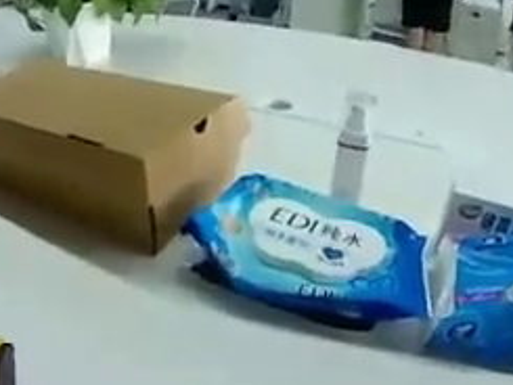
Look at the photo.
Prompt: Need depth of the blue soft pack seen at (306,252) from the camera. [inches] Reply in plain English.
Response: Its depth is about 12 inches.

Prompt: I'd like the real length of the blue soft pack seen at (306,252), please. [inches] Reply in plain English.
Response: Roughly 7 inches at its longest.

